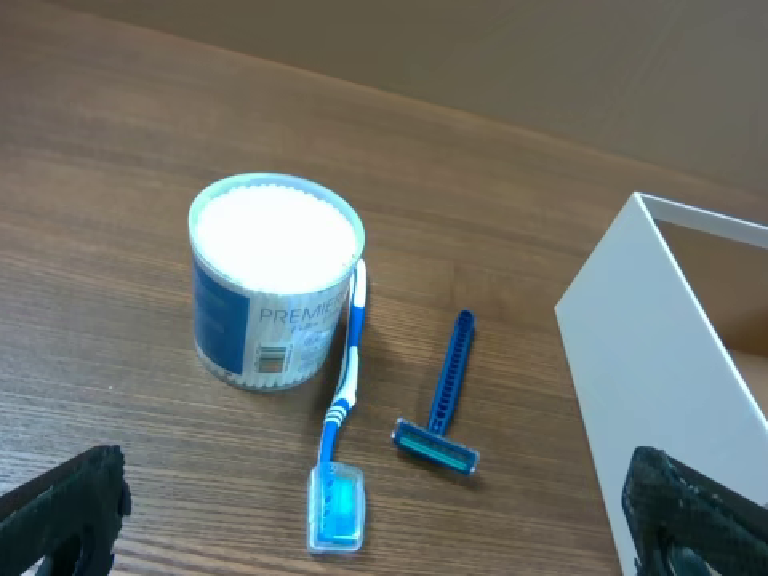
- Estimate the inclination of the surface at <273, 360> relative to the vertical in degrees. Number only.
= 2
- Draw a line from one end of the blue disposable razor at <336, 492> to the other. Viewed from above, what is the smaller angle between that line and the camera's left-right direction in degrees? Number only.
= 89
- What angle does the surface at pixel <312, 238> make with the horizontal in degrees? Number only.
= 5
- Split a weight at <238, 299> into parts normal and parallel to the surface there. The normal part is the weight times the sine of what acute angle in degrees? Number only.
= 3
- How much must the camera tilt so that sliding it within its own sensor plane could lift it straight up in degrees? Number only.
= 42
